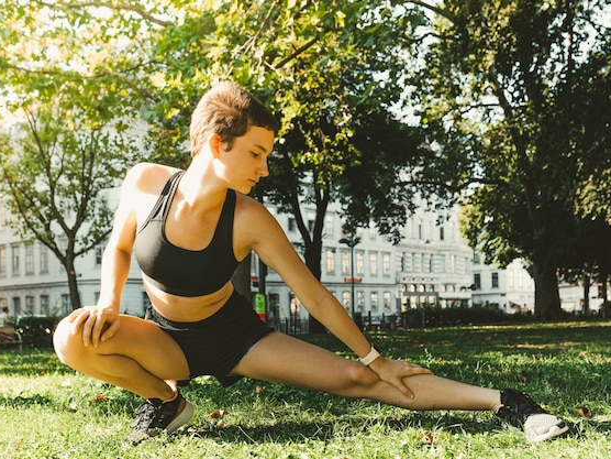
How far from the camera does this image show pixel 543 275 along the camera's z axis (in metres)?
30.8

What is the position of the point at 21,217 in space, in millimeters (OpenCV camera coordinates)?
(-12228, -521, 30857)

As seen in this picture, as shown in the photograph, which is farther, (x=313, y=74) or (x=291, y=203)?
(x=291, y=203)

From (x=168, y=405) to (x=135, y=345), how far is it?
45cm

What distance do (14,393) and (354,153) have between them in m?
11.6

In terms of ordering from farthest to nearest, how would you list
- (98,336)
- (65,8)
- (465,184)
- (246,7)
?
(465,184) → (65,8) → (246,7) → (98,336)

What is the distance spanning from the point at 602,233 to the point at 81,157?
2423 cm

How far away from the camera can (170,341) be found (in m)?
3.73

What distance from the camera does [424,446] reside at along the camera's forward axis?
130 inches

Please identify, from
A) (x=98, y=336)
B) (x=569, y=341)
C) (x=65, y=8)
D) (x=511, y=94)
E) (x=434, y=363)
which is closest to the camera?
(x=98, y=336)

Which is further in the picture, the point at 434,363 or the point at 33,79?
the point at 33,79

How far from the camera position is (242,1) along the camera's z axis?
946 centimetres

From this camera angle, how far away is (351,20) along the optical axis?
9314 mm

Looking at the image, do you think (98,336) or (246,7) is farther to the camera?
(246,7)

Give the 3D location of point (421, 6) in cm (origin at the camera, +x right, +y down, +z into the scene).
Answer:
(270, -519, 1656)

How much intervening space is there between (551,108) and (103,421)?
543 inches

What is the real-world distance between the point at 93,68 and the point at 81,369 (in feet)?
45.1

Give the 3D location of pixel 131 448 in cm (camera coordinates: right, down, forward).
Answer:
(-85, 107, 350)

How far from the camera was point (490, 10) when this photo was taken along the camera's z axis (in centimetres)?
1470

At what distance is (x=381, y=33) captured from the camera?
10.3 meters

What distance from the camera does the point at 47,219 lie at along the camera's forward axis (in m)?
29.8

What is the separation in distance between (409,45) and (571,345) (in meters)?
8.34

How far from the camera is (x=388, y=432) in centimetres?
363
